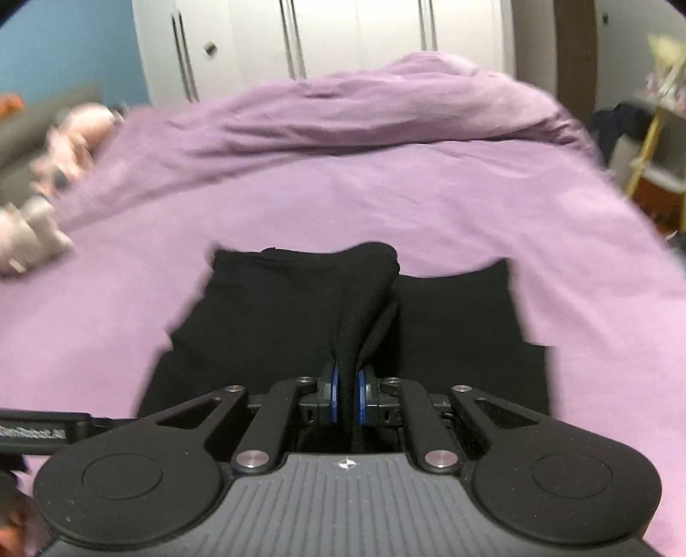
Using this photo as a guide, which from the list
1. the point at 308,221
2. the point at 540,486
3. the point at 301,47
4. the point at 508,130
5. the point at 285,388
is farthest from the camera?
the point at 301,47

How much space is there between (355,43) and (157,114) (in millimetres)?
1163

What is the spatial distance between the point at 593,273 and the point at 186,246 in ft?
1.59

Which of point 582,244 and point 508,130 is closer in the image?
point 582,244

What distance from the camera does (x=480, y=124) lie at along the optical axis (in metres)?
0.56

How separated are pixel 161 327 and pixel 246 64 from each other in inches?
77.89

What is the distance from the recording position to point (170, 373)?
195 millimetres

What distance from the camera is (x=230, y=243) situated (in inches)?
14.79

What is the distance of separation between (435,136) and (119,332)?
25.09 inches

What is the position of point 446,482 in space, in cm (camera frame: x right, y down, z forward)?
(1.8, 3.5, 4.8)

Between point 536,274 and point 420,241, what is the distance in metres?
0.12

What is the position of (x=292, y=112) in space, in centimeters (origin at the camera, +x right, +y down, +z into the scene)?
(-11.8, -38.3, 61.0)

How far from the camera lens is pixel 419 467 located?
0.177ft

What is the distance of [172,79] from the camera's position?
5.317ft

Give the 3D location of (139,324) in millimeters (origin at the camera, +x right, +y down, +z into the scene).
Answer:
(-220, 37, 287)

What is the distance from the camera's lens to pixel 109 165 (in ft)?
2.43

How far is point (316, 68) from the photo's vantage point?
1552mm

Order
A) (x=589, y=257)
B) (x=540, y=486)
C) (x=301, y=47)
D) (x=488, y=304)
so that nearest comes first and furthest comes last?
(x=540, y=486) → (x=488, y=304) → (x=589, y=257) → (x=301, y=47)

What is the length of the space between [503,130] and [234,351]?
0.67 metres

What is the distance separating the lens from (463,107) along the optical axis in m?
0.55

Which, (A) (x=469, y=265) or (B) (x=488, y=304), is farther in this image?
(A) (x=469, y=265)

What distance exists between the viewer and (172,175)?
622mm

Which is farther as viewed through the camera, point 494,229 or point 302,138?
point 302,138
